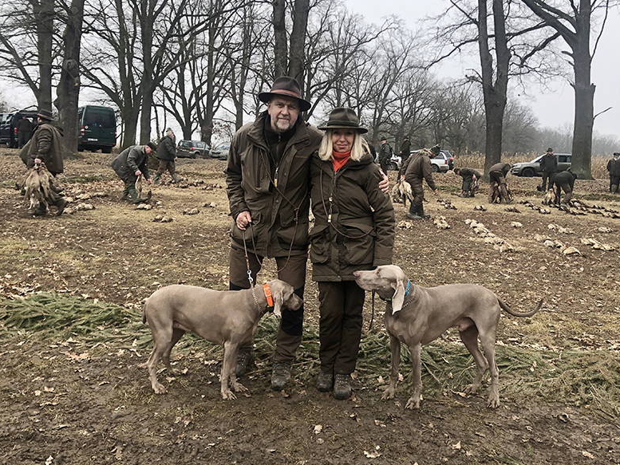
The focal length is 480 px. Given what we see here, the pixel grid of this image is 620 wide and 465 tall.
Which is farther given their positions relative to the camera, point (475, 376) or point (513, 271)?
point (513, 271)

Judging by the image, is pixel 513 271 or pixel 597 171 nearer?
pixel 513 271

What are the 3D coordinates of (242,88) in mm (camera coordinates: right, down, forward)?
(-5784, -12334, 41108)

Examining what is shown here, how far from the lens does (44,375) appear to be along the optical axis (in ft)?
13.9

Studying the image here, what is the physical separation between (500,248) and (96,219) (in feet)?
29.5

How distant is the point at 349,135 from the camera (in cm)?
378

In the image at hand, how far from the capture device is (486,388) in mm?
4209

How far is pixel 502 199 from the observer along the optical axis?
18.0m

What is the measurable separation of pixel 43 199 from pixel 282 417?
368 inches

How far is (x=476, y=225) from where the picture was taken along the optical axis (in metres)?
12.1

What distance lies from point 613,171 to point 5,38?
91.5ft

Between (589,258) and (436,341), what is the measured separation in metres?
6.01

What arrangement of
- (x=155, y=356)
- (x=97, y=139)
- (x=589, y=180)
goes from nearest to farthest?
(x=155, y=356) < (x=589, y=180) < (x=97, y=139)

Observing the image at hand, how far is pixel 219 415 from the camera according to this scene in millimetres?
3681

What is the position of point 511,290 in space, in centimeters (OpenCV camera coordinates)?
(311, 90, 727)

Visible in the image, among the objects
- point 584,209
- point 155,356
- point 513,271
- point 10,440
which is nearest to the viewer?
point 10,440

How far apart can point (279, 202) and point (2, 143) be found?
107ft

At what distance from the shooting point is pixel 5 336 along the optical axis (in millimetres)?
4945

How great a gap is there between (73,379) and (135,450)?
1317 millimetres

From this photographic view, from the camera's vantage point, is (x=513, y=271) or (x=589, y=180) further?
(x=589, y=180)

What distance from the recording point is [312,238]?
3945 mm

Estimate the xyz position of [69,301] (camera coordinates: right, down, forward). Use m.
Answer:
(-2.90, 0.83, 5.79)

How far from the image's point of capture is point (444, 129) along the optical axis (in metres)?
59.7
